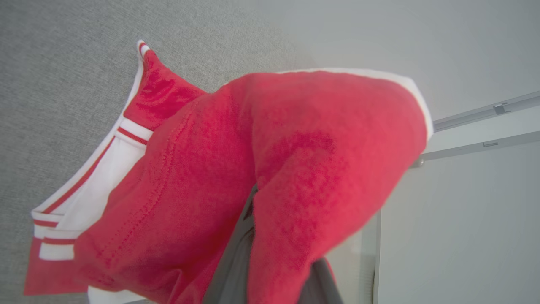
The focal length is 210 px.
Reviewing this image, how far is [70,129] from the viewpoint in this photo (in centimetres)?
13.4

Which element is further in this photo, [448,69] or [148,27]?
[448,69]

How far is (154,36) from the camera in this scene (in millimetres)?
174

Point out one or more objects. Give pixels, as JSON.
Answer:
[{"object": "garment", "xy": [211, 169]}]

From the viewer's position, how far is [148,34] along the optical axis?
17.1 cm

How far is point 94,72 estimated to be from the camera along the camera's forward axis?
146 millimetres

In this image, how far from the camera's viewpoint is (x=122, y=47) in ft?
0.519

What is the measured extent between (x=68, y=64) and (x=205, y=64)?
0.102m

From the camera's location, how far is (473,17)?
44.5 centimetres

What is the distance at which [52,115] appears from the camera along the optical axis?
128 millimetres

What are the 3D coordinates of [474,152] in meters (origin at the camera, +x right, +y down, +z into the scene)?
(0.553, 0.001, 0.538)

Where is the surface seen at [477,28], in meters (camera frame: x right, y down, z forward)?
(0.499, -0.294, 0.465)

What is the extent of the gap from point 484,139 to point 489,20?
289 mm

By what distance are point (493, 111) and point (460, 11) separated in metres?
0.270

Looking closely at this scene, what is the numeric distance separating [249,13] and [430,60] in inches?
22.81

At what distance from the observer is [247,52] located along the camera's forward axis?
0.234m

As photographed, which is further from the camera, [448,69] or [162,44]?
[448,69]

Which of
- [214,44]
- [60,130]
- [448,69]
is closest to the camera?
[60,130]
